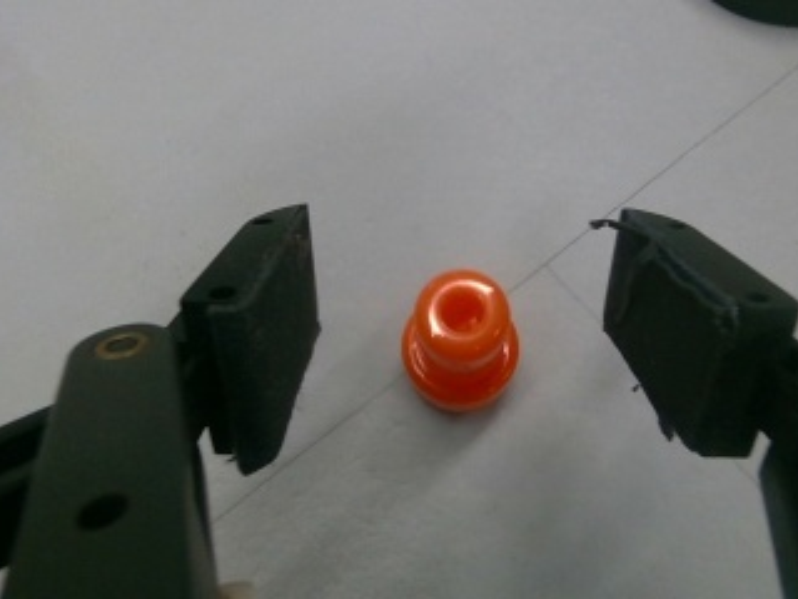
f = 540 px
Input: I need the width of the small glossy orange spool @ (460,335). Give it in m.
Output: 0.025 m
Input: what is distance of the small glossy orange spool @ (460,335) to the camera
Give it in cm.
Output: 9.9 cm
